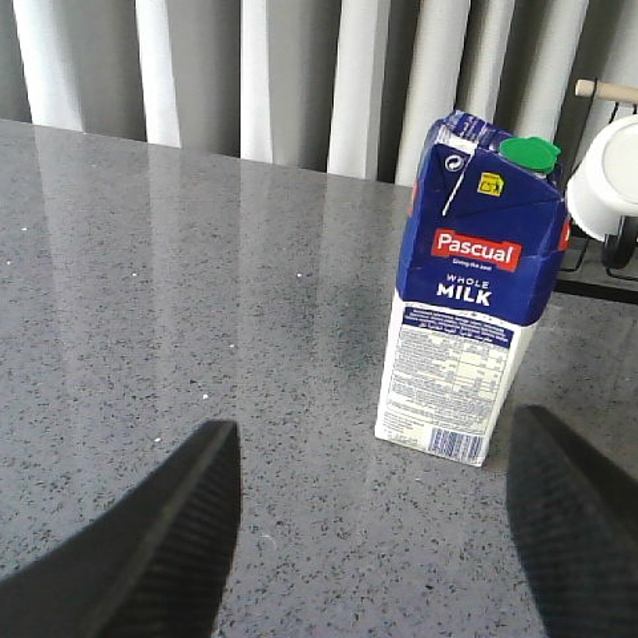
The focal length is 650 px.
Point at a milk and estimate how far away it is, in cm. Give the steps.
Position in the image: (488, 231)
Edge pixels: (398, 272), (543, 306)
Size in pixels = sqrt((543 - 398)^2 + (306 - 272)^2) = 149 px
Real size ≈ 8.1 cm
Distance from the camera = focal length * real size / size in pixels = 650 * 8.1 / 149 = 35.3 cm
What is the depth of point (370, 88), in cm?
74.3
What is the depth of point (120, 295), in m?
0.52
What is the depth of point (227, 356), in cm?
47.7
